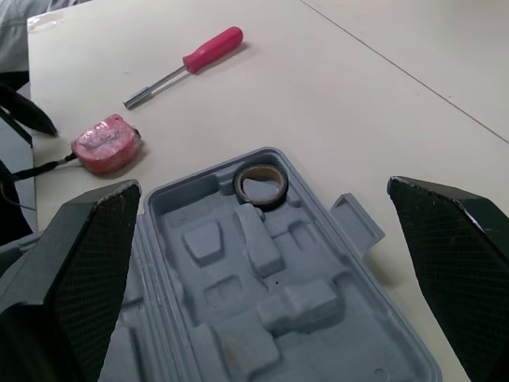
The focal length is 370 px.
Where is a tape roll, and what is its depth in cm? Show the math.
Position in the image: (260, 172)
Edge pixels: (237, 175), (286, 194)
Span in pixels = √((286 - 237)² + (194 - 175)²) = 53 px
Physical span ≈ 4.2 cm
Depth = focal length · physical span / span in pixels = 370 · 4.2 / 53 = 29.3 cm
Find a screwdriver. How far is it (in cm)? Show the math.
Position in the image: (226, 41)
Edge pixels: (125, 105), (241, 32)
Span in pixels = √((241 - 125)² + (105 - 32)²) = 137 px
Physical span ≈ 16.8 cm
Depth = focal length · physical span / span in pixels = 370 · 16.8 / 137 = 45.4 cm
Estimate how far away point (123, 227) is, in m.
0.089
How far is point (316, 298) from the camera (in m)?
0.223
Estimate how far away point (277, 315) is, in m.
0.220
